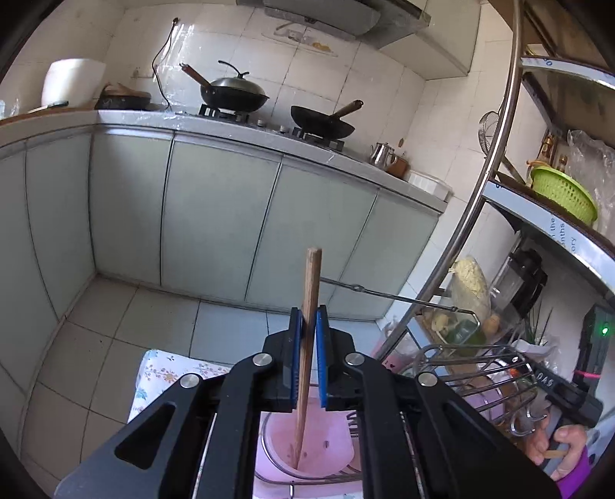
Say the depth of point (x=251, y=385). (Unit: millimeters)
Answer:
approx. 65 millimeters
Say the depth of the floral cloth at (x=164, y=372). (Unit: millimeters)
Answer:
approx. 249 millimeters
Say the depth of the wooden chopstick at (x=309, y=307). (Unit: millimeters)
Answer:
approx. 119 millimeters
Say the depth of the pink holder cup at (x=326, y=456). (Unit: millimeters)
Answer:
approx. 112 millimeters
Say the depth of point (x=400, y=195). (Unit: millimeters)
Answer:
approx. 909 millimeters
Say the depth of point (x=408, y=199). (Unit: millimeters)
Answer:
approx. 923 millimeters
